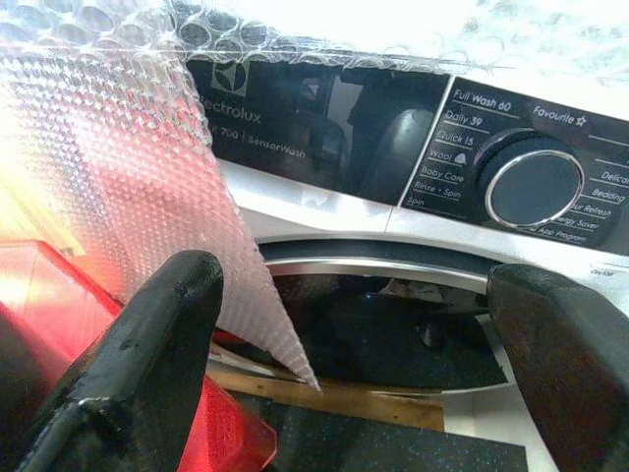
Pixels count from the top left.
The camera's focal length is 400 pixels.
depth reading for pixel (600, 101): 19.6cm.
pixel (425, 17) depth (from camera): 12.0cm.
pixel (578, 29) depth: 12.0cm.
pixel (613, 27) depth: 12.2cm.
